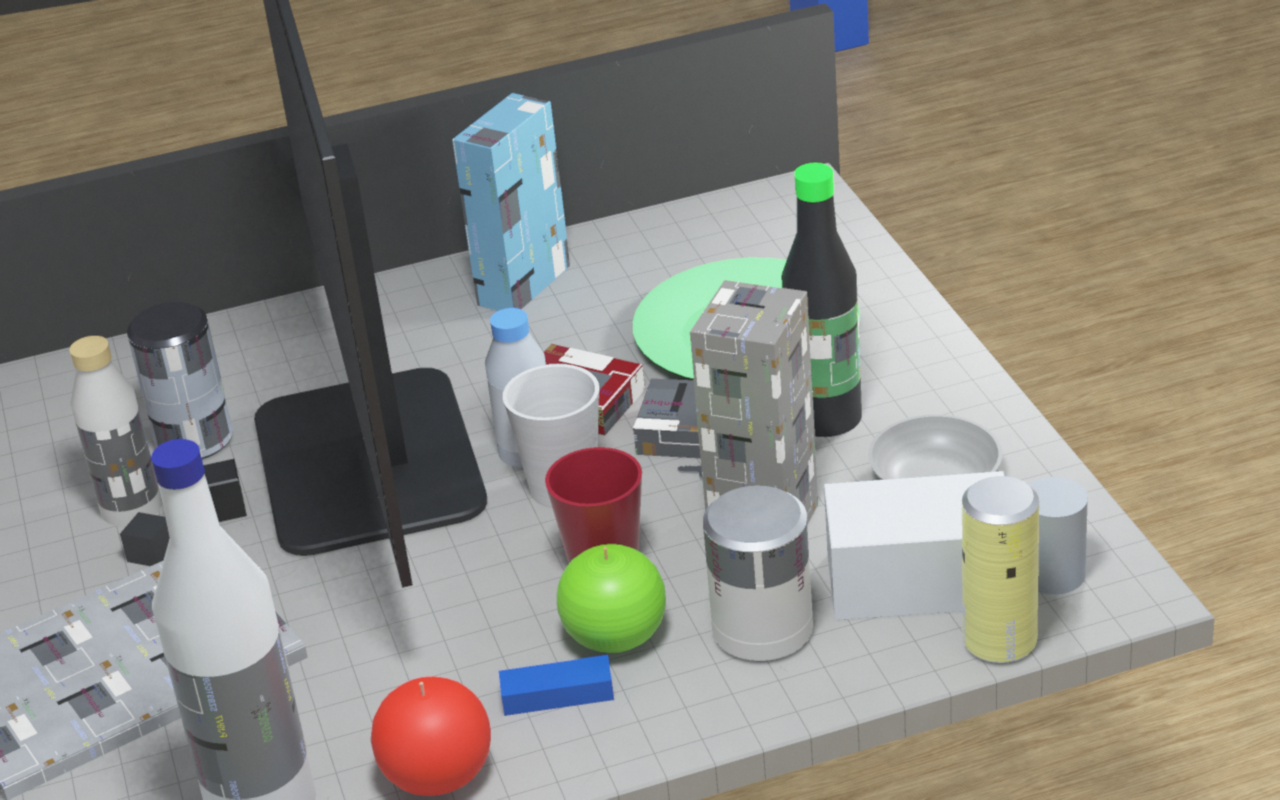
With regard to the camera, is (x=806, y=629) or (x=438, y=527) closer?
(x=806, y=629)

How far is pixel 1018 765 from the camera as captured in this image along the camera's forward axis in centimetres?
246.3

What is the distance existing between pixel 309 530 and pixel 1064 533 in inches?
23.26

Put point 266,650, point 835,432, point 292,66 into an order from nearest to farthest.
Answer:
point 266,650
point 292,66
point 835,432

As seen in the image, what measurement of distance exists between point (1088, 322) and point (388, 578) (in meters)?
1.544

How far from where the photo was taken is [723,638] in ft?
5.596

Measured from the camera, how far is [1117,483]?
283.8cm

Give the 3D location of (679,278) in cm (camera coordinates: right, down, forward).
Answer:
(3.5, -10.9, 211.0)

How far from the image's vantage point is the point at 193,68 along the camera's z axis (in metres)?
3.976

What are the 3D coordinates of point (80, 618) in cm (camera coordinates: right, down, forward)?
(-42.6, 16.7, 179.3)

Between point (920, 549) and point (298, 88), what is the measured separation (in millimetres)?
548

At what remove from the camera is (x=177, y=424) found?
1944 millimetres

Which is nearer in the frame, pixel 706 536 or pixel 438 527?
pixel 706 536

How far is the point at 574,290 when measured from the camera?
2.139m

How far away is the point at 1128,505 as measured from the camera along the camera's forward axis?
2.802 metres

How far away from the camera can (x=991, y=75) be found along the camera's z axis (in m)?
3.713

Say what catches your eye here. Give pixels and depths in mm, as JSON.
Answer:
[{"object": "box", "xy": [896, 545], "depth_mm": 1695}, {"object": "bottle", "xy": [828, 302], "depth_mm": 1848}]

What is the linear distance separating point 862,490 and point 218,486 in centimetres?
51.8
